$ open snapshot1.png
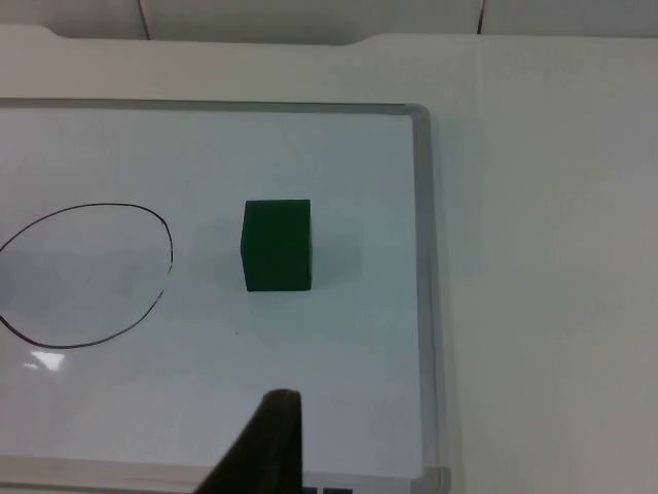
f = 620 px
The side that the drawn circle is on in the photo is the left.
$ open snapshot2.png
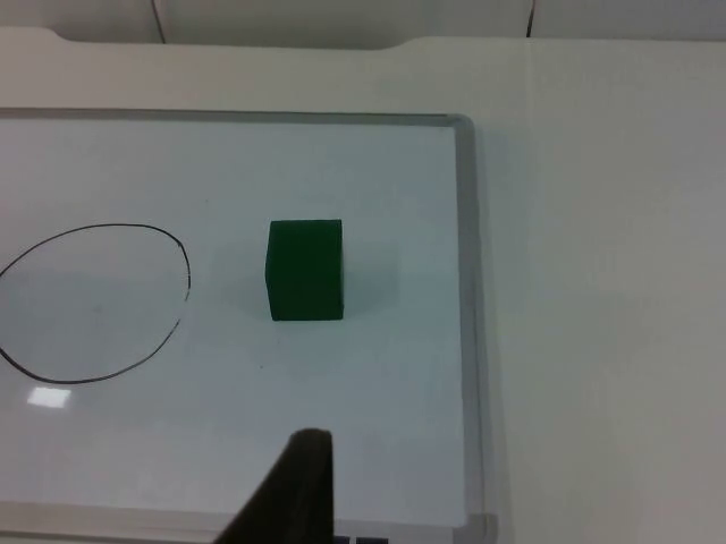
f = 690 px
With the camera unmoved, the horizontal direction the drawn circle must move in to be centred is right.
